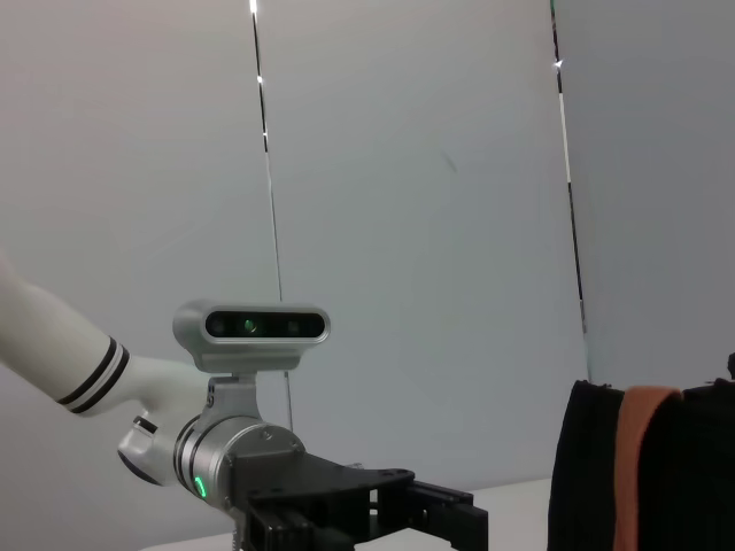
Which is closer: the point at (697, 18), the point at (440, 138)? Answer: The point at (697, 18).
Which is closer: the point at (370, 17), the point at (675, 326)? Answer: The point at (675, 326).
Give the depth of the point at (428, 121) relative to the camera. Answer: About 0.900 m.
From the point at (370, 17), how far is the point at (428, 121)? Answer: About 0.150 m.
